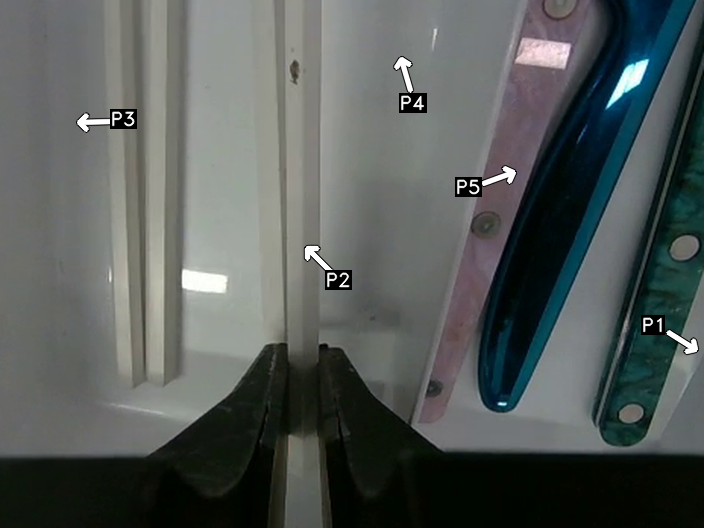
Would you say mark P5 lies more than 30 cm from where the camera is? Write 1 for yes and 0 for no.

0

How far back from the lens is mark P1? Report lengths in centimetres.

15.7 cm.

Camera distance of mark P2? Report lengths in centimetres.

14.1 cm.

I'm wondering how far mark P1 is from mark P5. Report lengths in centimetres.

7.2 cm.

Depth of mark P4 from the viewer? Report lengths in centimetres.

12.8 cm.

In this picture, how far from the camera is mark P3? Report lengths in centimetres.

13.3 cm.

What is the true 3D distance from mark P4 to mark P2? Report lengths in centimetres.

4.6 cm.

